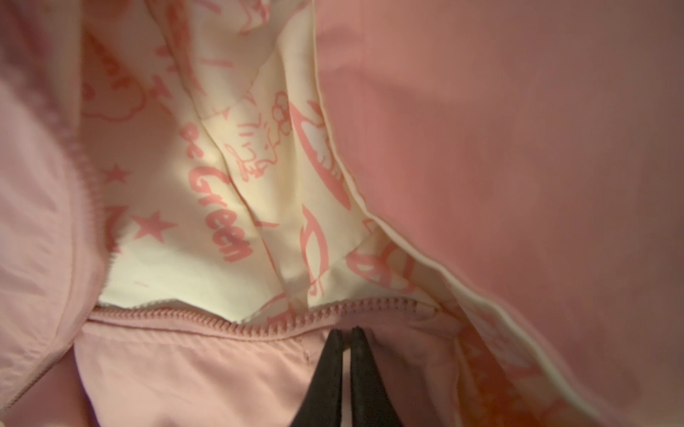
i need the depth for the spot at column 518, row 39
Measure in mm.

70 millimeters

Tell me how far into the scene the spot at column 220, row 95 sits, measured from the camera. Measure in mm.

85 millimeters

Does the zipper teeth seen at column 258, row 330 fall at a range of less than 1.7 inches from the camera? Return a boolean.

false

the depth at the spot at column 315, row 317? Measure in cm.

9.4 centimeters

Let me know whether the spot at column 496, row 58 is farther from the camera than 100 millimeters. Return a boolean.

false

